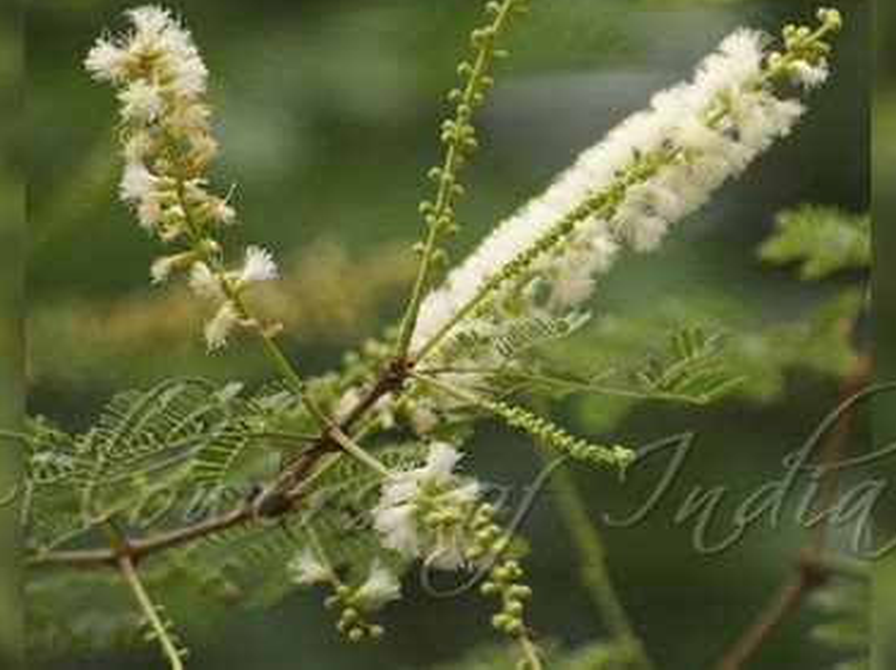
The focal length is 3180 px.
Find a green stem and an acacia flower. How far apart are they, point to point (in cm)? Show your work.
Green stem: pixel (552, 240), depth: about 48.3 cm
Acacia flower: pixel (631, 183), depth: about 48.2 cm
Offset across the image: about 1.5 cm
Depth offset = 48.3 - 48.2 = 0.1 cm
Straight-line distance = sqrt(offset across the image^2 + depth offset^2) = sqrt(1.5^2 + 0.1^2) = 1.5 cm
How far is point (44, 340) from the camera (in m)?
0.738
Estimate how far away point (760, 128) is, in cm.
48.3
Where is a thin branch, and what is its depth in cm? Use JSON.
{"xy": [252, 503], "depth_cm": 52.5}
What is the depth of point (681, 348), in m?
0.507
